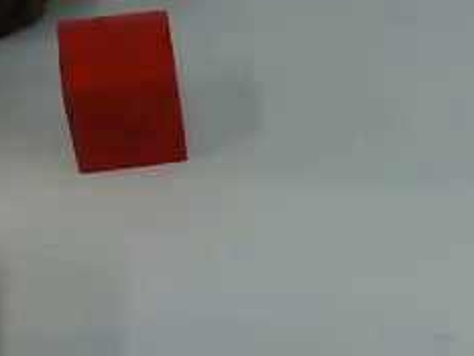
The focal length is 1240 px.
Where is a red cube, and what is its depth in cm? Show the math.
Location: (116, 57)
Edges: (111, 17), (131, 167)
Size in the image = √((131 − 111)² + (167 − 17)²) = 151 px
True size ≈ 6.6 cm
Distance = focal length × true size / size in the image = 1240 × 6.6 / 151 = 54.2 cm
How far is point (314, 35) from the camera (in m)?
0.61
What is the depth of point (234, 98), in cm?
58.6
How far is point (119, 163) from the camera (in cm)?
55.6
